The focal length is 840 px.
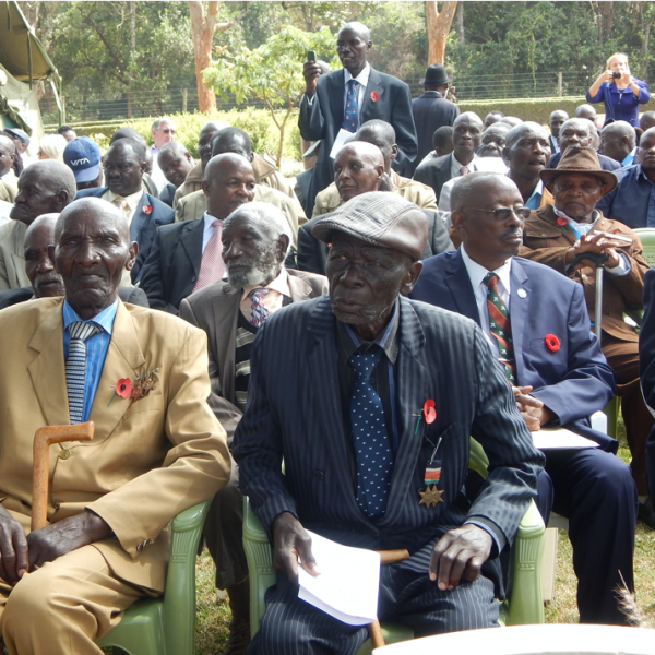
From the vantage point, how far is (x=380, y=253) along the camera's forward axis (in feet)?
8.89

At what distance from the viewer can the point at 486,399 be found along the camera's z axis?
9.16 ft

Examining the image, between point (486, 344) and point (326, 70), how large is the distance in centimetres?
696

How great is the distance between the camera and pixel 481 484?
3.06m

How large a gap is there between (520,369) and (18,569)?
83.1 inches

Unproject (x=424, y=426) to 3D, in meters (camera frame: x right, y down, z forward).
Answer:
(0.31, 0.32, 2.74)

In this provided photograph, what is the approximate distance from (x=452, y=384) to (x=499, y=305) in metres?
1.15

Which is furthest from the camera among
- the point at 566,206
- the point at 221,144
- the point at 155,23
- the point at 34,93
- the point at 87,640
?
the point at 155,23

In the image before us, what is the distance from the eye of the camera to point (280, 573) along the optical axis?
8.59 ft

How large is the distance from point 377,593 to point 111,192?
4.81 metres

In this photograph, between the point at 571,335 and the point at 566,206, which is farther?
the point at 566,206

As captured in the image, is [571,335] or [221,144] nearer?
[571,335]

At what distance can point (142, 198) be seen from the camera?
20.7ft

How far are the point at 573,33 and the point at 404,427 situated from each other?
3364 cm

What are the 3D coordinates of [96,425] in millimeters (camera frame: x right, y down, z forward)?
(-816, 346, 2984)

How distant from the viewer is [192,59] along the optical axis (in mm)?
37969

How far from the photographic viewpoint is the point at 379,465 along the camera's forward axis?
2.75 meters

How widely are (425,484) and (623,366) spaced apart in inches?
99.5

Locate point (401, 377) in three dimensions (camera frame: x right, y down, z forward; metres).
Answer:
(0.24, 0.16, 2.75)

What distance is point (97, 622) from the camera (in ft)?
8.55

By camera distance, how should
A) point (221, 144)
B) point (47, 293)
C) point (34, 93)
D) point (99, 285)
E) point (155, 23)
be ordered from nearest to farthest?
point (99, 285) → point (47, 293) → point (221, 144) → point (34, 93) → point (155, 23)

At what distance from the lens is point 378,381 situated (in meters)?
2.80

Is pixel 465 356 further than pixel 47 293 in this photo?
No
